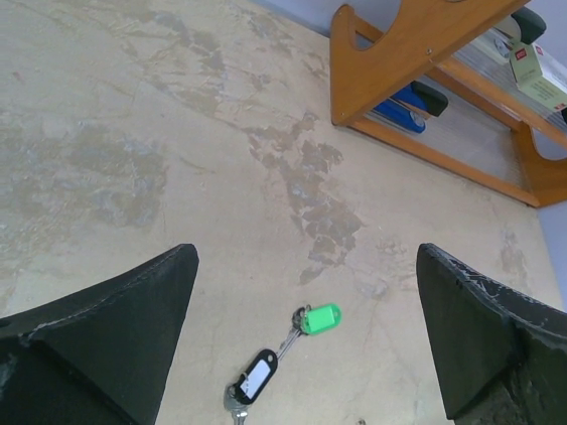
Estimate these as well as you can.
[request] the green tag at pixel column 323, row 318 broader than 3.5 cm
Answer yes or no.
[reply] No.
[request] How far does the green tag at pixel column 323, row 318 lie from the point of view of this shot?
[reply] 384 mm.
